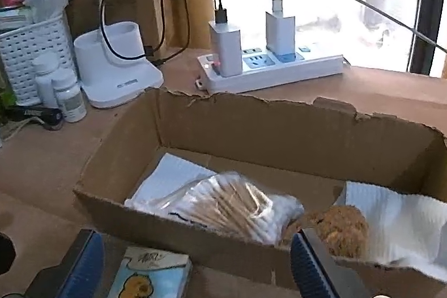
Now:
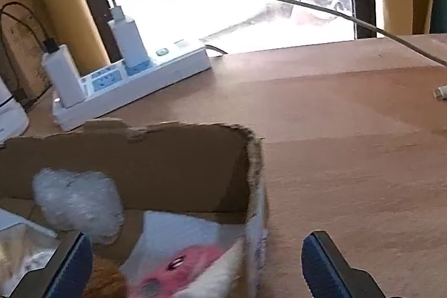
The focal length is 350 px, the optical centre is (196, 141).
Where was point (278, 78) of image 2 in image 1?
[401, 96]
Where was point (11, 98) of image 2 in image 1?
[144, 53]
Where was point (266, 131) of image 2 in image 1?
hidden
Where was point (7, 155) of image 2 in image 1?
[204, 107]
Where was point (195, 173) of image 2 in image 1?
[390, 156]
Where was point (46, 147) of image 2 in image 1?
[265, 110]
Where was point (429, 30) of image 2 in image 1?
out of view
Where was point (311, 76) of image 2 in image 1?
[426, 100]
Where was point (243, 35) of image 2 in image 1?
hidden
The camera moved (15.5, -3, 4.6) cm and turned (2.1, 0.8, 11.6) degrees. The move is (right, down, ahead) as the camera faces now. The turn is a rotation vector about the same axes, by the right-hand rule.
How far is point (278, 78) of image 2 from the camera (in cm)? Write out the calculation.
Same point in image 1: (401, 96)
Lens distortion: too large to triangulate
Estimated depth ~ 34.3 cm
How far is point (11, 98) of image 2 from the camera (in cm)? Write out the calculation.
Same point in image 1: (144, 53)
Lens distortion: too large to triangulate
Estimated depth ~ 43.1 cm
